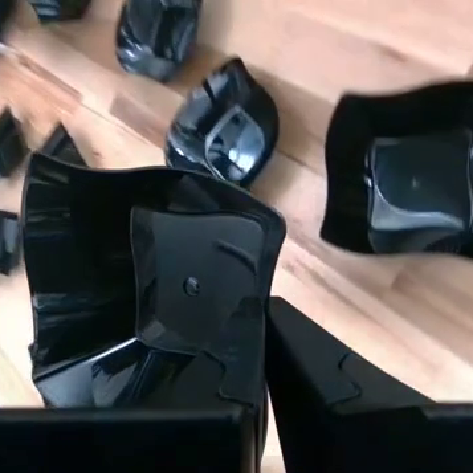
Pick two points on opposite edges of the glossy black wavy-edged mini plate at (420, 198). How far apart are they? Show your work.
Physical span: about 8.4 cm
Edge pixels: (414, 252), (424, 88)
Span in the image = sqrt((424 - 414)^2 + (252 - 88)^2) = 164 px
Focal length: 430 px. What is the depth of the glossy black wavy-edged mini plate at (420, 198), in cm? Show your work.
Depth = focal length * physical span / span in the image = 430 * 8.4 / 164 = 22.0 cm
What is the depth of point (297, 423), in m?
0.07
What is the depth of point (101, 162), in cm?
38.3
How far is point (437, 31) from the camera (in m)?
0.24
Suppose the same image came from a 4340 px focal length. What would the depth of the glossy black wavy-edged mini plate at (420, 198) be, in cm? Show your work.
Depth = focal length * physical span / span in the image = 4340 * 8.4 / 164 = 222.3 cm
